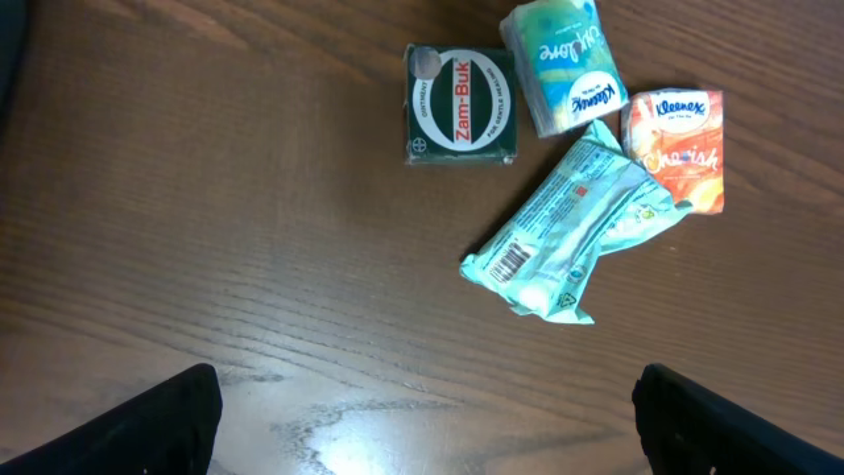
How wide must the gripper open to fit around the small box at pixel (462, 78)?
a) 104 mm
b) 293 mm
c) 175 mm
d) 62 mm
d) 62 mm
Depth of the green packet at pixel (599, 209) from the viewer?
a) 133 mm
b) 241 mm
b) 241 mm
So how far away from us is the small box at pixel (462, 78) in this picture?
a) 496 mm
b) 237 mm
b) 237 mm
